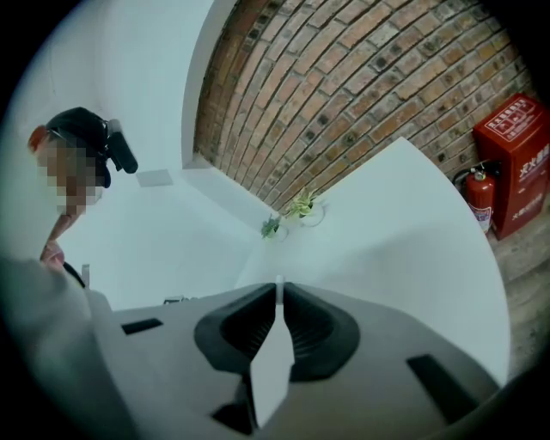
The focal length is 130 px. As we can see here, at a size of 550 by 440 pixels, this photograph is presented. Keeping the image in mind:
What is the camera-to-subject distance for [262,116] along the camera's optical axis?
1.483 feet

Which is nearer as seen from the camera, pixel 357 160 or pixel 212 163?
pixel 357 160

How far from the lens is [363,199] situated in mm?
223

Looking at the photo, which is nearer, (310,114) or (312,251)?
(312,251)

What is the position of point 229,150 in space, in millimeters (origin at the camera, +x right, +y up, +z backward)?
(-286, 380, -637)

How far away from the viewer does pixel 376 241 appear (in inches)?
6.13

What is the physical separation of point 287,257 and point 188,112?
73.6cm

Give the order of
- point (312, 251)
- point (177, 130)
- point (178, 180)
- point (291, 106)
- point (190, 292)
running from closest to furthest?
point (312, 251) → point (291, 106) → point (177, 130) → point (190, 292) → point (178, 180)

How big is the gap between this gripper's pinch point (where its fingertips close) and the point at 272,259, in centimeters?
32.5

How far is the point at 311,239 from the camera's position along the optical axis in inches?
11.87

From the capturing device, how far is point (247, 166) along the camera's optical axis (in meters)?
0.676

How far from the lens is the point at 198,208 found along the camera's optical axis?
0.763 metres

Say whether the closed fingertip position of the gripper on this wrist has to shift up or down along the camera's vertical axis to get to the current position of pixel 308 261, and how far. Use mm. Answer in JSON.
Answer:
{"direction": "down", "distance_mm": 35}

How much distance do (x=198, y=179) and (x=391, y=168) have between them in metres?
0.885

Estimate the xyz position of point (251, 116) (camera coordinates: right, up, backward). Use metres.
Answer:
(-0.127, 0.446, -0.465)

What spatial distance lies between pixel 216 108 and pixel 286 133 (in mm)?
373

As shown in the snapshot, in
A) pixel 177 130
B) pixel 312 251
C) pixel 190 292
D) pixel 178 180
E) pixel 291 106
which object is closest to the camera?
pixel 312 251

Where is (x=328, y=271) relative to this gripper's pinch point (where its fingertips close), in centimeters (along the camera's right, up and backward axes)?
(8.7, -3.5, -9.4)

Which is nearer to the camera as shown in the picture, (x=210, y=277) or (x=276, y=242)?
(x=276, y=242)

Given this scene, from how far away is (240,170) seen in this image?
718 mm

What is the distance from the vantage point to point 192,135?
1.797ft

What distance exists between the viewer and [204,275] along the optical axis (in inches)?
25.04

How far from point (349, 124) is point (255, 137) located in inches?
15.69

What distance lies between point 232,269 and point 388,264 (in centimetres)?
77.7

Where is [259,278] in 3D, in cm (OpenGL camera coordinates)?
(-7.2, -20.2, -42.0)

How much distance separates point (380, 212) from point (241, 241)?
0.790 metres

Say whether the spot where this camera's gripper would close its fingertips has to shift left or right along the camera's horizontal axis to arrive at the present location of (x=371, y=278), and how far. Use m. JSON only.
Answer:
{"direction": "right", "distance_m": 0.120}
